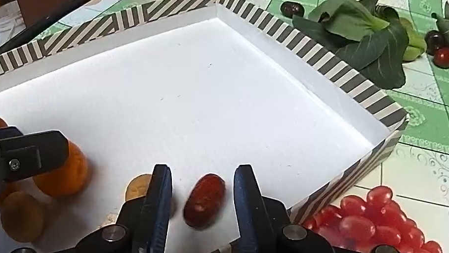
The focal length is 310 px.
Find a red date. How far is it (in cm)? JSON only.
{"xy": [205, 200], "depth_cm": 14.6}
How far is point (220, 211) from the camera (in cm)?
15.4
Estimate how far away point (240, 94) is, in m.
0.23
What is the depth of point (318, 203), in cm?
13.0
